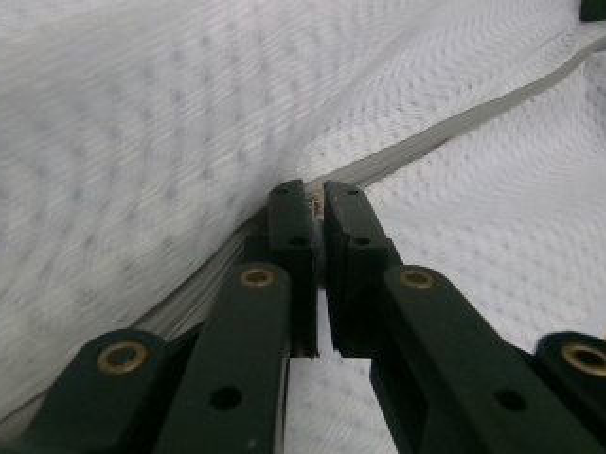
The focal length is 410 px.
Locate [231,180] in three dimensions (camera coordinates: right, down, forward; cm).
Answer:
(-1.7, -1.1, 10.0)

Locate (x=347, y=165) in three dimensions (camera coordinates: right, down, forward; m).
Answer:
(0.013, -0.019, 0.126)

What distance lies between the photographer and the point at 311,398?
0.096m

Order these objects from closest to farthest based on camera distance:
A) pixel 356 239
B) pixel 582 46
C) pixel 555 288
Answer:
1. pixel 356 239
2. pixel 555 288
3. pixel 582 46

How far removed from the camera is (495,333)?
0.063 meters

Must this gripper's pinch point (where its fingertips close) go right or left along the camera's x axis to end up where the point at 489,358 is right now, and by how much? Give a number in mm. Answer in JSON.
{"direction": "right", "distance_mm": 21}

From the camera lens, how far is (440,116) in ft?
0.510

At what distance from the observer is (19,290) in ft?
0.247

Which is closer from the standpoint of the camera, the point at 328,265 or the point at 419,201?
the point at 328,265

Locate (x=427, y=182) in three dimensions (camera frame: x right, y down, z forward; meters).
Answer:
(0.045, -0.016, 0.151)

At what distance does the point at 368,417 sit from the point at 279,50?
4.25 inches

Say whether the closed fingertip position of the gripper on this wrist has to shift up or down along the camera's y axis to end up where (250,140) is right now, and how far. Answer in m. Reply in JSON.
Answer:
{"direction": "up", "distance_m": 0.027}

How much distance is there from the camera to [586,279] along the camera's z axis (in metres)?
0.179

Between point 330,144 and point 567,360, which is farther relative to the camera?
point 330,144

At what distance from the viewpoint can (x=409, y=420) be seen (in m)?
0.068

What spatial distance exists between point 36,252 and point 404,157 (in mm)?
114

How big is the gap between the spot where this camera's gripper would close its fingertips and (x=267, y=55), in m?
0.058

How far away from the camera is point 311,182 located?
11.8cm

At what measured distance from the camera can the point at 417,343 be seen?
0.062 m

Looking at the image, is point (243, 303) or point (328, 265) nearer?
point (243, 303)

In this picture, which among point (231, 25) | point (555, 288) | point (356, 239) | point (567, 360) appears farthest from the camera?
point (555, 288)

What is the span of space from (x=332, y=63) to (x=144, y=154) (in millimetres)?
77

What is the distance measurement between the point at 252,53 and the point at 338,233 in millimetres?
67

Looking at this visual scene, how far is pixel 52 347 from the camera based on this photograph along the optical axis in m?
0.079

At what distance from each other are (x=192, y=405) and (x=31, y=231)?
0.177 ft

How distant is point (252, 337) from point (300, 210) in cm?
4.0

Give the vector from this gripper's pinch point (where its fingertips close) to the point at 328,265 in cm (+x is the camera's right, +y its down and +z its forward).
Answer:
(0.1, 0.7, -1.8)
